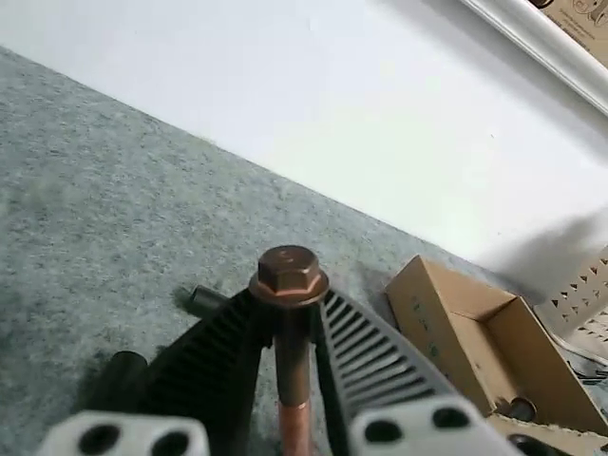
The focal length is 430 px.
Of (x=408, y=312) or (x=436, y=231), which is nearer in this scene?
(x=408, y=312)

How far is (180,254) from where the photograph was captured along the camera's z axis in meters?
0.305

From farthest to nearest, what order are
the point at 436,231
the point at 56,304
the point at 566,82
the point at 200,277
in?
the point at 436,231 > the point at 566,82 > the point at 200,277 > the point at 56,304

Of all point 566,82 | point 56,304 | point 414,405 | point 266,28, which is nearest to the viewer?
point 414,405

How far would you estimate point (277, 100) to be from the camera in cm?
43.9

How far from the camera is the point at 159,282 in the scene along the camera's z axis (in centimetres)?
27.6

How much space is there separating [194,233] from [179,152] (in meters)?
0.112

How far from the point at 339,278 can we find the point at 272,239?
7.2 cm

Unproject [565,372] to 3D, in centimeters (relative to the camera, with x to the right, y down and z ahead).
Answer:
(23.7, 13.2, 38.9)

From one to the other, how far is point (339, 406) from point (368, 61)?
16.00 inches

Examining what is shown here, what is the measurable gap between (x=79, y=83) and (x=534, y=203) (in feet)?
1.814

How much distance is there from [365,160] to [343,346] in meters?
0.414

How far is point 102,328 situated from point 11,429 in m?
0.064

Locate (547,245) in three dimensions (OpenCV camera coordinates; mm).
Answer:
(350, 25, 619)

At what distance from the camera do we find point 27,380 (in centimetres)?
19.2

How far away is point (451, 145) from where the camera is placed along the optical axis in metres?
0.501

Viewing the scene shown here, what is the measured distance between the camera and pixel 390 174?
51.0 cm

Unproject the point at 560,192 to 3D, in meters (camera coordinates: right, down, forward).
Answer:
(0.337, -0.047, 0.566)

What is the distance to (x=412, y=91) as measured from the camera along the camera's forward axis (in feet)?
1.498

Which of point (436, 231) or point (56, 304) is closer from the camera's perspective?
point (56, 304)

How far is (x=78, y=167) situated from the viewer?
0.316m

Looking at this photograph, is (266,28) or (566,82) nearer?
(266,28)

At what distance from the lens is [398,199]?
0.533 metres
